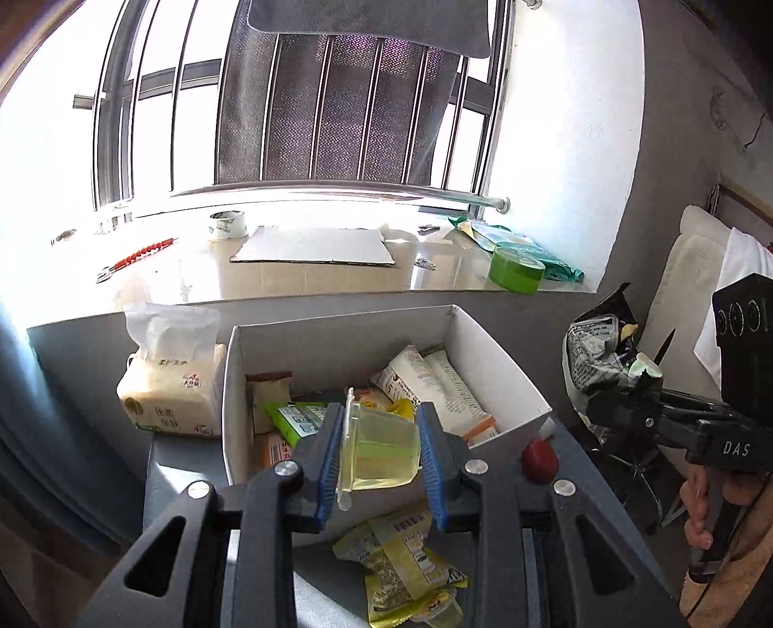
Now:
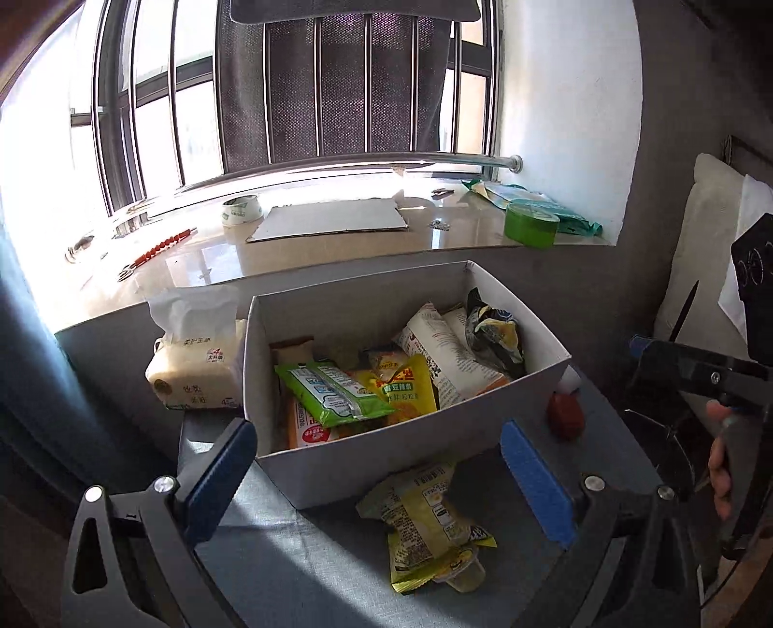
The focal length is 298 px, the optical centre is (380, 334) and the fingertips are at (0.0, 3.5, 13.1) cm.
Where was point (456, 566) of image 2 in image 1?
[434, 607]
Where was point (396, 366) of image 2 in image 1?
[375, 407]
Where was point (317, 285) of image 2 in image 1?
[299, 321]
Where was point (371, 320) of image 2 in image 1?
[352, 358]
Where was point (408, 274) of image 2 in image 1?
[392, 315]
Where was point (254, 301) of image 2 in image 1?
[235, 331]
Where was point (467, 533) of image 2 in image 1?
[446, 576]
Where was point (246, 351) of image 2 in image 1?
[226, 384]
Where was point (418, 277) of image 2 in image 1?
[401, 318]
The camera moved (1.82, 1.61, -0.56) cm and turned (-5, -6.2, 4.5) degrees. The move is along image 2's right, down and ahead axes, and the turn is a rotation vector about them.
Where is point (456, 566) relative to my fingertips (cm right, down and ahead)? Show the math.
Match in image 1: (434, 607)
Lens distortion: too large to triangulate
Depth by eye ≈ 17.8 cm
Right of the camera ≈ 6.0 cm
Down from the camera ≈ 18.5 cm
Offset = (right, down, depth) - fingertips = (6.0, 18.5, 17.8) - (0.0, 3.5, 13.1) = (6.0, 15.0, 4.7) cm
Is that point where the fingertips would close? no
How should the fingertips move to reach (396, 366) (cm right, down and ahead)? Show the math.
Match in image 1: (375, 407)
Lens distortion: small
Corrected for the turn = (375, 407) rotated by (5, 6.2, -4.5) degrees = (412, 379)
Shift in x = 412 - 396 = 16 px
Pixels from centre = 412 - 380 = 32 px
Depth = (focal length × move right - pixels from centre × move ahead) / shift = (298 × 1.82 - 32 × (-0.56)) / 16 = (542.36 - (-17.92)) / 16 = 560.28 / 16 = 35.0 cm
Right of the camera = (x - centre x) × depth / focal length = (396 - 380) × 35.0 / 298 = 1.9 cm
Down from the camera = (y - centre y) × depth / focal length = (366 - 334) × 35.0 / 298 = 3.8 cm
Offset = (right, down, depth) - fingertips = (1.9, 3.8, 35.0) - (0.0, 3.5, 13.1) = (1.9, 0.3, 21.9) cm
Is that point where the fingertips would close? no
